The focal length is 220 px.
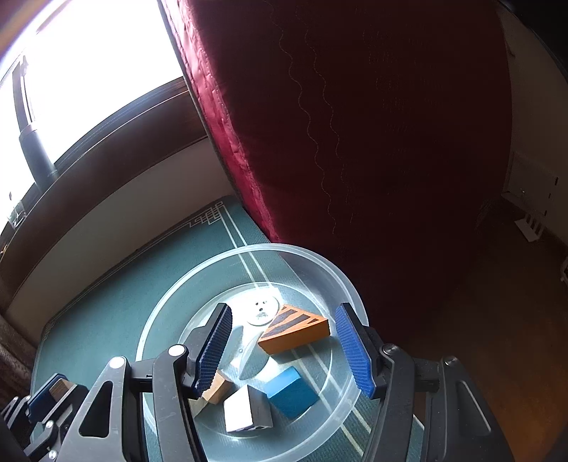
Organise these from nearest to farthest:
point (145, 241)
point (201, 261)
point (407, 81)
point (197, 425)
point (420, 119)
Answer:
point (197, 425), point (407, 81), point (420, 119), point (201, 261), point (145, 241)

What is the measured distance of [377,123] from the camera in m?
0.21

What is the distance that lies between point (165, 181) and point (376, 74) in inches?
16.78

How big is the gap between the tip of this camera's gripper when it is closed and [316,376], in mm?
75

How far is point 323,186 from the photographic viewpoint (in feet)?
0.77

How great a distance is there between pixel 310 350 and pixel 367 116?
0.816 ft

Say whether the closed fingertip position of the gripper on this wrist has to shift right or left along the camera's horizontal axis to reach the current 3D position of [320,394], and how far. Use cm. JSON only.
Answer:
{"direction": "right", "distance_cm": 2.6}

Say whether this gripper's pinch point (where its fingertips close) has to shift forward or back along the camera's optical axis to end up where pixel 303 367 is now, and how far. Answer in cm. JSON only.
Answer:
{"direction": "forward", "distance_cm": 3.5}

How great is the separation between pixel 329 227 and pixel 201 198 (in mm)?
326

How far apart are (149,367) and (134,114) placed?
53.6 centimetres

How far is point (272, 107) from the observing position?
17.4 cm

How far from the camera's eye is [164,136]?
34.4cm

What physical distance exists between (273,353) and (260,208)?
0.559ft

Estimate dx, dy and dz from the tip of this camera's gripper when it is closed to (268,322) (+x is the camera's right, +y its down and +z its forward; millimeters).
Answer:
(-18, 34, 77)

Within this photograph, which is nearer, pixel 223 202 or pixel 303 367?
pixel 303 367

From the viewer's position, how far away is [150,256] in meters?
0.39

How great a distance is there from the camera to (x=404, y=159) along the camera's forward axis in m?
0.25

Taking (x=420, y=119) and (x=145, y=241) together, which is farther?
(x=145, y=241)

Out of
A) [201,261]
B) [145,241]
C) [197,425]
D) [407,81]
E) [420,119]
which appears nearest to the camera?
[197,425]

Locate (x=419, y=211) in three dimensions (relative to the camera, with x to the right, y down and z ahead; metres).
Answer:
(0.227, -0.065, 0.318)

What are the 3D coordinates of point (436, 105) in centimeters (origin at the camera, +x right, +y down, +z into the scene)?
(22.8, -21.9, 21.7)

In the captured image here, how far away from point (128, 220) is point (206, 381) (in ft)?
1.55

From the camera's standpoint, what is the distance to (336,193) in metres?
0.24

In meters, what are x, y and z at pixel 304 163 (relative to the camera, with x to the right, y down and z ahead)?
(0.020, -0.090, 0.216)

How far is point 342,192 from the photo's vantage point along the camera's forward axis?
248 mm

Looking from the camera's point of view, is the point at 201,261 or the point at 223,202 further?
the point at 223,202

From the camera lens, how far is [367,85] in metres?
0.18
